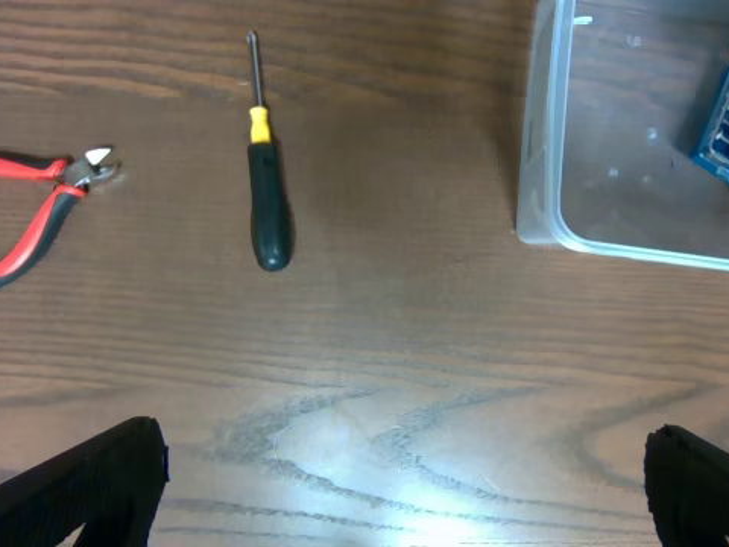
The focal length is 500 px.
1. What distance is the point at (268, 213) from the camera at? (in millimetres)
Depth: 307 millimetres.
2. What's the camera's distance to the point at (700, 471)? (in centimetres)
That's 7.3 centimetres.
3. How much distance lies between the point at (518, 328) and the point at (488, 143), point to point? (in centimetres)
I'd say 12.1 centimetres.
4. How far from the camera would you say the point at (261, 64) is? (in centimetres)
31.9 centimetres.
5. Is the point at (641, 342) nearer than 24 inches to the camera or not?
yes
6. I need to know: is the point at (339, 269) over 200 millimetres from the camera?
yes
